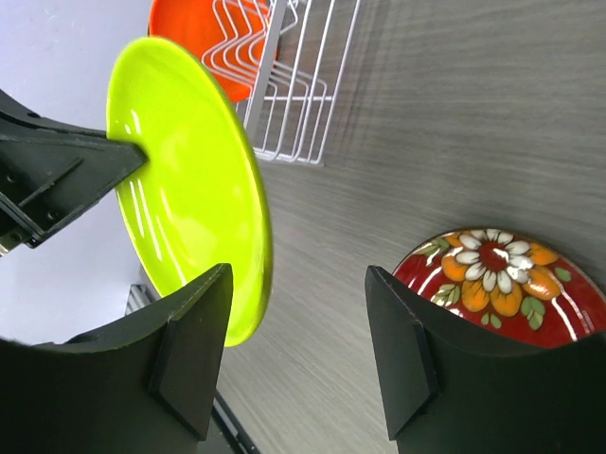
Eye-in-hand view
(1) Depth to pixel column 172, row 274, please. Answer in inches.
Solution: 8.9 inches.
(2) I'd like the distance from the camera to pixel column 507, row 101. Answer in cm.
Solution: 24.8 centimeters.
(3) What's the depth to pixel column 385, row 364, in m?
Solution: 0.111 meters.
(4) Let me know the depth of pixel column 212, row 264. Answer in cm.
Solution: 20.3 centimeters.
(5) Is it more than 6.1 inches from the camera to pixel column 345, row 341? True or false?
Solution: True.
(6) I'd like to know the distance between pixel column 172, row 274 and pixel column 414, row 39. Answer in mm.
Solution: 270 millimeters.
